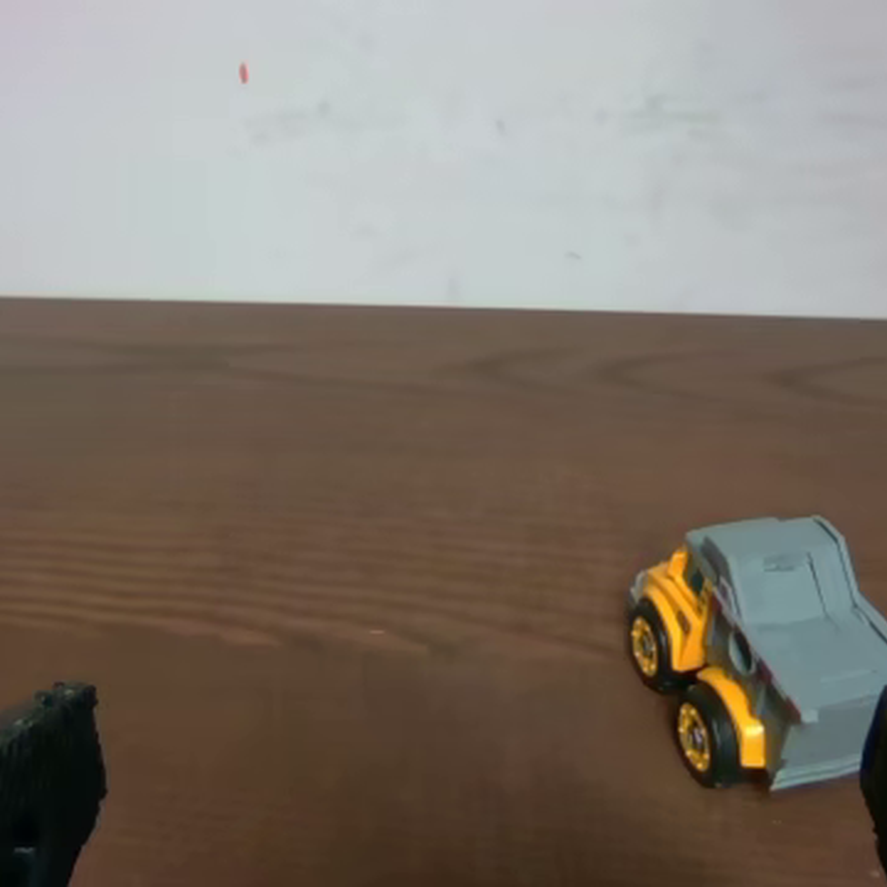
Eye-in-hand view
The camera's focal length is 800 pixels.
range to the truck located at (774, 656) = 24.1 centimeters
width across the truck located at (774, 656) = 7.7 centimeters
